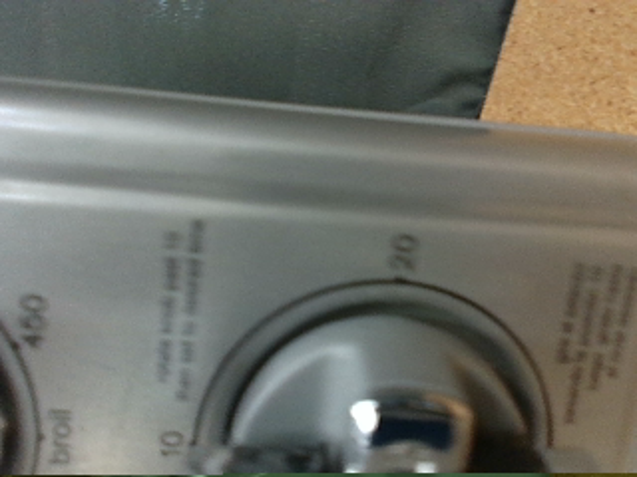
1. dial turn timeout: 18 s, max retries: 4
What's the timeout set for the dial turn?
18 s
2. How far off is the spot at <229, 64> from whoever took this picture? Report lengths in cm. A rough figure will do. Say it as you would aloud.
thirty-three centimetres
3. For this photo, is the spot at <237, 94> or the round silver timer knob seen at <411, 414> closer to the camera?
the round silver timer knob seen at <411, 414>
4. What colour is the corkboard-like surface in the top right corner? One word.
Tan
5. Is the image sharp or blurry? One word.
Blurry
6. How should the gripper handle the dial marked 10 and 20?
Grip it lightly and rotate it about its own axis without pulling outward.
